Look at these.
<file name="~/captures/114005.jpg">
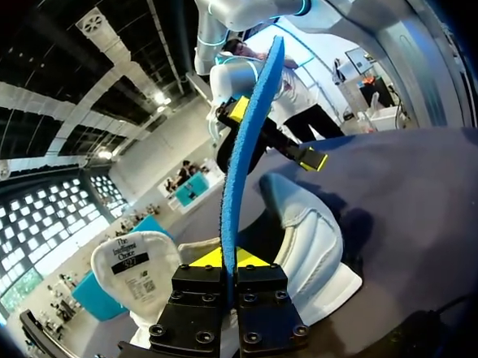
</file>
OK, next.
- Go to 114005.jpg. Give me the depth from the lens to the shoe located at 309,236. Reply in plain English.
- 4.0 in or so.
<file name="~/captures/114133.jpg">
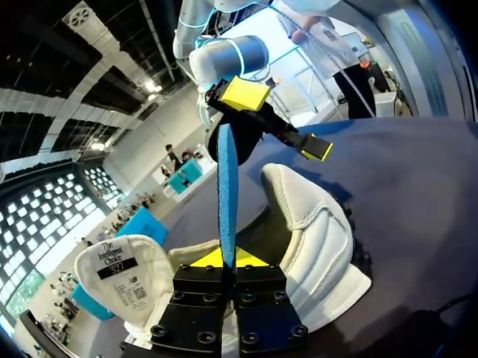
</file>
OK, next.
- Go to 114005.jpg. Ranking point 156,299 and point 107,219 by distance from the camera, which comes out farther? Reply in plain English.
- Point 107,219 is further away.
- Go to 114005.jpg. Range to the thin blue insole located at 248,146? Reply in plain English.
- About 3.6 in from the camera.
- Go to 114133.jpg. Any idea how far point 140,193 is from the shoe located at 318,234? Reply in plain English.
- I get 292.0 in.
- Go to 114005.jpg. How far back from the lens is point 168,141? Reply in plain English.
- Its depth is about 247.9 in.
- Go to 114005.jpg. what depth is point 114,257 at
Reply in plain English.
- It's roughly 3.9 in from the lens.
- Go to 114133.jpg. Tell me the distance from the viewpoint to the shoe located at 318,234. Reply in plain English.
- Estimated at 3.4 in.
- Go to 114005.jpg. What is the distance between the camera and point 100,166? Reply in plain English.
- The camera is 236.0 in from point 100,166.
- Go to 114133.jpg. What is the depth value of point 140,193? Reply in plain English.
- Roughly 245.8 in from the viewpoint.
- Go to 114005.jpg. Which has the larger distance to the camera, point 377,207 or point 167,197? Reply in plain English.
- Point 167,197 is further.
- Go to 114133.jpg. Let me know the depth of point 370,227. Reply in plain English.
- About 5.2 in from the camera.
